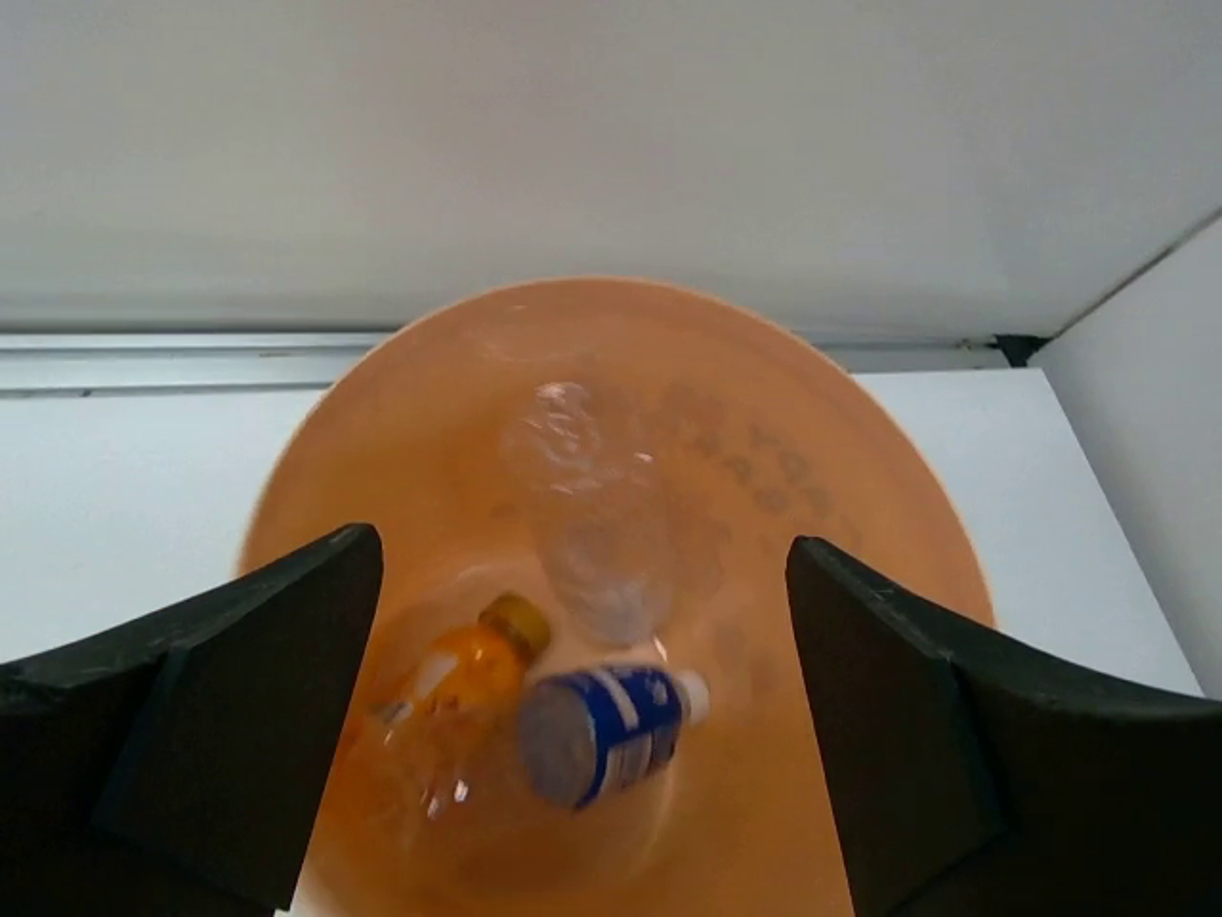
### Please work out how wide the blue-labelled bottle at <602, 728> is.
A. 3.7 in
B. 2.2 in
B. 2.2 in

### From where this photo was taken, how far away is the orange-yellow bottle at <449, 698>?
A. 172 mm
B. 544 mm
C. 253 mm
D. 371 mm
D. 371 mm

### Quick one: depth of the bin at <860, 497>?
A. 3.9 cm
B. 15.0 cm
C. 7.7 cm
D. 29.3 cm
D. 29.3 cm

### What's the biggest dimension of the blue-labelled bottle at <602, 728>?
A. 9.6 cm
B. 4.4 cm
A. 9.6 cm

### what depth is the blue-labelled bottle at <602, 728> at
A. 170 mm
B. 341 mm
B. 341 mm

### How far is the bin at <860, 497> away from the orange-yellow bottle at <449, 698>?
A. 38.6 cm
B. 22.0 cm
B. 22.0 cm

